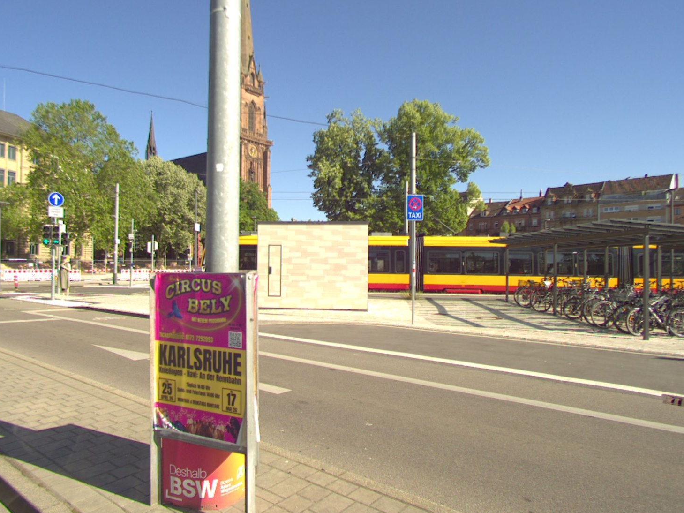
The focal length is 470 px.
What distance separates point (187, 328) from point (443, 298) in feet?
43.5

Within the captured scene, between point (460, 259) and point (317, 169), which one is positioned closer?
point (460, 259)

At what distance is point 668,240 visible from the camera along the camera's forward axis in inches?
479

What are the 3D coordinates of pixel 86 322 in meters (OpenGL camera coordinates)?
(-6.82, -1.73, -12.02)

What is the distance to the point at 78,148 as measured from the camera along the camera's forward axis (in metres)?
51.5

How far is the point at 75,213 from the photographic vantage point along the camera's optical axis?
165 feet

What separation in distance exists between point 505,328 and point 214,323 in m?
7.36

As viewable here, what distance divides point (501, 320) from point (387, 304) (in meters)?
5.02

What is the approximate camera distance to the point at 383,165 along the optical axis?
54846 mm

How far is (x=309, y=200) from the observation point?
5669 cm

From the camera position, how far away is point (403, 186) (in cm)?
5159

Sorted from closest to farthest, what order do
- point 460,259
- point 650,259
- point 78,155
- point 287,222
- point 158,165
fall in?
point 650,259 → point 287,222 → point 460,259 → point 78,155 → point 158,165

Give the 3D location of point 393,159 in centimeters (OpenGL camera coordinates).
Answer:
(636, 1190, -5948)

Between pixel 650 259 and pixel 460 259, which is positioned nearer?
pixel 650 259

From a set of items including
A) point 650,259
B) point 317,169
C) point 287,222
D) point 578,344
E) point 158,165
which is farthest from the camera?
point 158,165

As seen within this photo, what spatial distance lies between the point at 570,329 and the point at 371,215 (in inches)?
1579

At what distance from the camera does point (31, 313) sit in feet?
47.9

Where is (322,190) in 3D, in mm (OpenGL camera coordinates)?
(-2234, 7450, -53845)

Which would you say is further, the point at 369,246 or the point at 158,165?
the point at 158,165

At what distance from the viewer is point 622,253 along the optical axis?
2673 centimetres

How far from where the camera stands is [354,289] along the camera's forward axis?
1530 cm

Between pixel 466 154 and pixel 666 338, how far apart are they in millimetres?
45617

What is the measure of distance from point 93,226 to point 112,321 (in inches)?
1807
